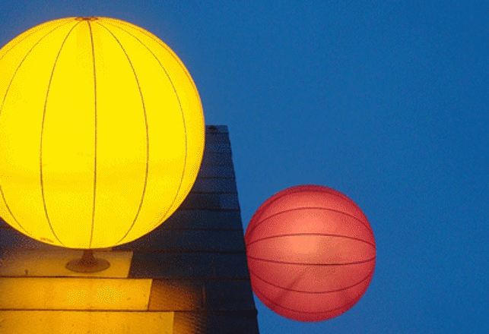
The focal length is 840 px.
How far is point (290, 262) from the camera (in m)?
5.254
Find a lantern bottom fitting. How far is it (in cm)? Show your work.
Position in the image: (87, 263)
Opposite edges: (66, 264), (109, 263)
Span in pixels = sqrt((109 - 66)^2 + (264 - 263)^2) = 43 px
True span ≈ 23.2 cm
Distance from the camera = focal length * true span / span in pixels = 840 * 23.2 / 43 = 453.2 cm
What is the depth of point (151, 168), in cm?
388.7
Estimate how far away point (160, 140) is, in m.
3.878
